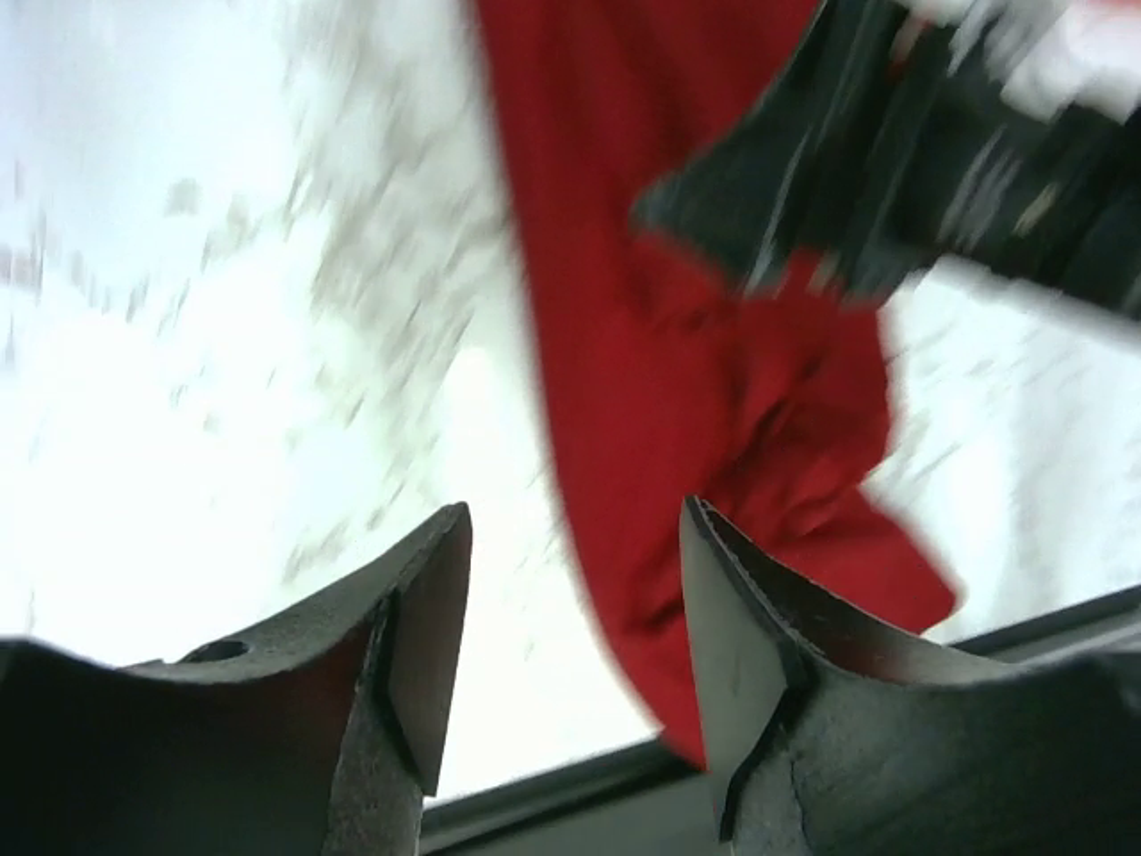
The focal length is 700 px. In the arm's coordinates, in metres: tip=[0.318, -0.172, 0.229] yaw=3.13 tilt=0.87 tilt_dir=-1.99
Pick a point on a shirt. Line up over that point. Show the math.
Shirt: pixel (696, 355)
Spot straight below the gripper: (395, 431)
Error right in the picture ≈ 0.157 m
Error up in the picture ≈ 0.036 m
Picture right, in the arm's axes = (cos(yaw), sin(yaw)) = (cos(3.13), sin(3.13)) = (-1.000, 0.012)
Picture up, in the arm's axes = (-sin(yaw), cos(yaw)) = (-0.012, -1.000)
Move = error right × picture right + error up × picture up = 0.157 × (-1.000, 0.012) + 0.036 × (-0.012, -1.000) = (-0.157, -0.034) m
Target = tip + move = (0.318, -0.172) + (-0.157, -0.034) = (0.161, -0.206) m
Length of the move = √((-0.157)² + (-0.034)²) = 0.161 m
Lined up already (within 0.02 m)? 0.161 ≥ 0.02, so no
